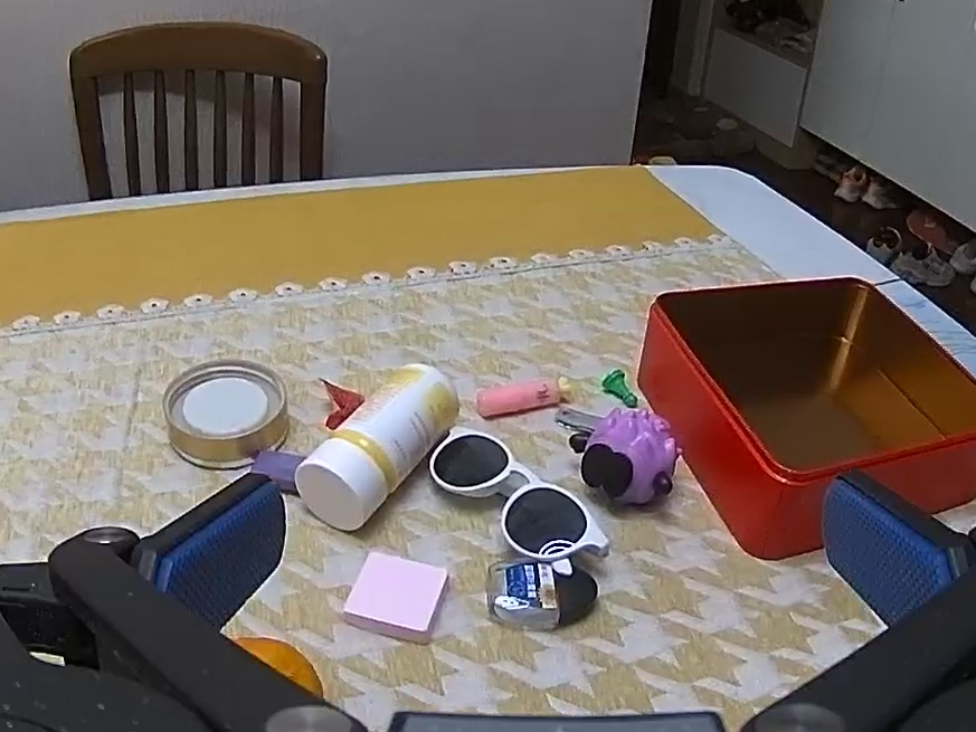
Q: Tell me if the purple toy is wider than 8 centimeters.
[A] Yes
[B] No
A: [B] No
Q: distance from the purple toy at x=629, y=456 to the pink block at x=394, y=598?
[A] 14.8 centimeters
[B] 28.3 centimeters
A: [A] 14.8 centimeters
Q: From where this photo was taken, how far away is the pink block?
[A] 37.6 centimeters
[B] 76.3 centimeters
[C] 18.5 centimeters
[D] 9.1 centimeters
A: [A] 37.6 centimeters
